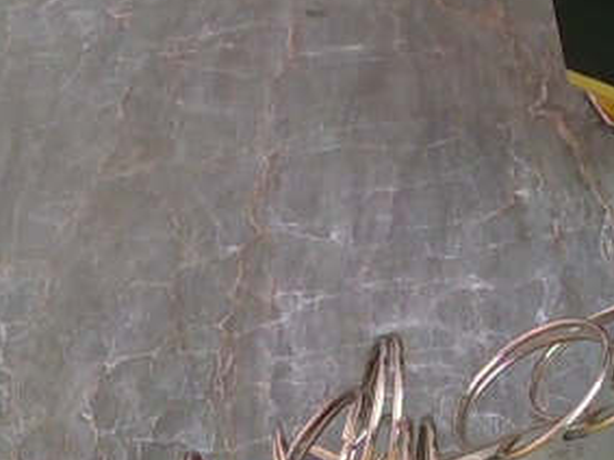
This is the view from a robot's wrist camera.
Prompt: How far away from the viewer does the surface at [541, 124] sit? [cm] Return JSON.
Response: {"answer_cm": 27.4}

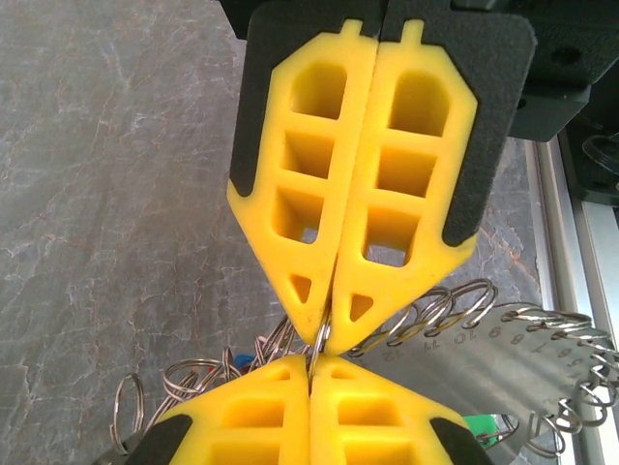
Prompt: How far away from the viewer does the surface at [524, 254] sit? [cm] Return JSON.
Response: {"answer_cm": 25.8}

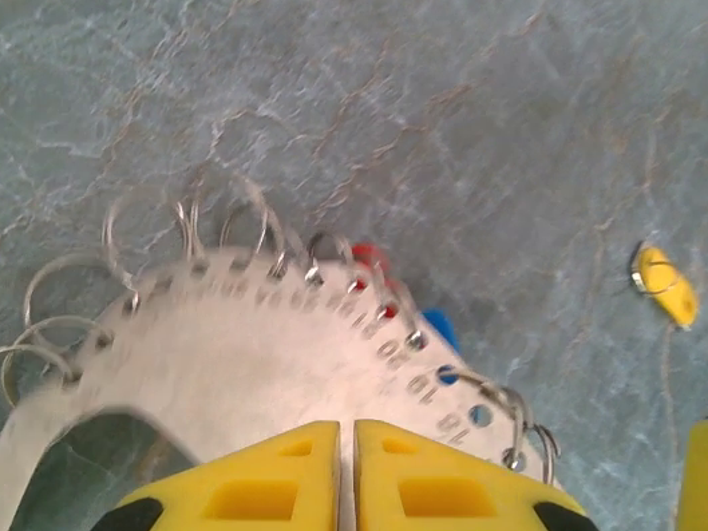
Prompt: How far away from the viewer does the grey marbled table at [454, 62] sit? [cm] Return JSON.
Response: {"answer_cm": 19.0}

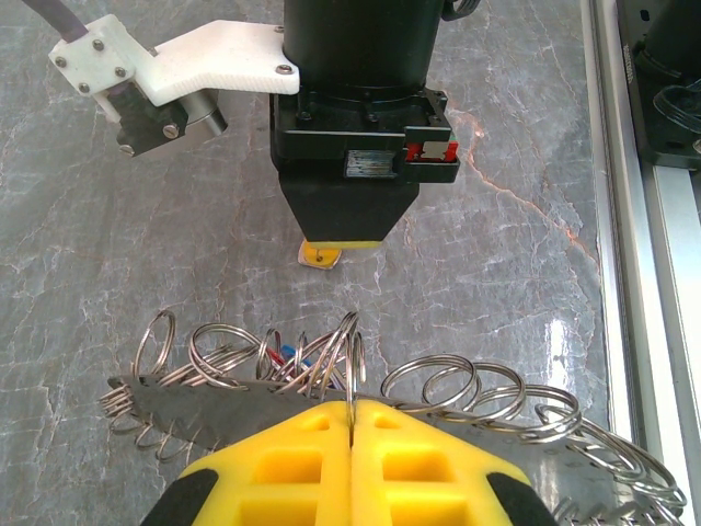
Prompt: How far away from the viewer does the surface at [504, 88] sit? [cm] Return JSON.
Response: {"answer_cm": 32.5}

